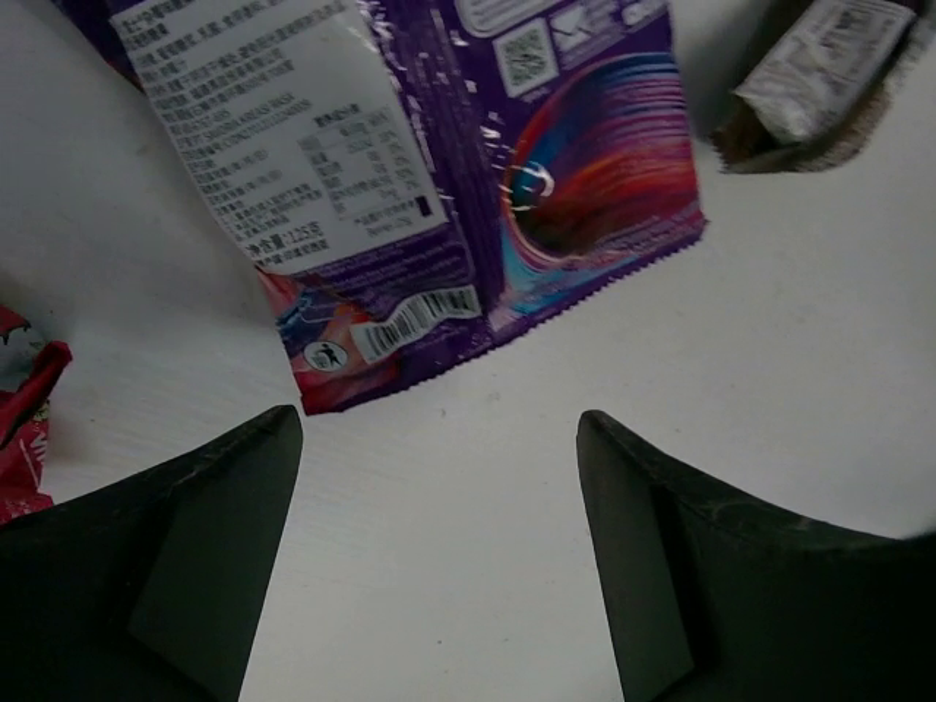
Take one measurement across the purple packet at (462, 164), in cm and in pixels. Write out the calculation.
Physical size ≈ 11.9 cm
Edge pixels: (211, 207), (687, 126)
Size in pixels = √((687 - 211)² + (207 - 126)²) = 483 px
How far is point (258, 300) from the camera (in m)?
0.165
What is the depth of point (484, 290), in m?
0.151
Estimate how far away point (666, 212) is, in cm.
15.9
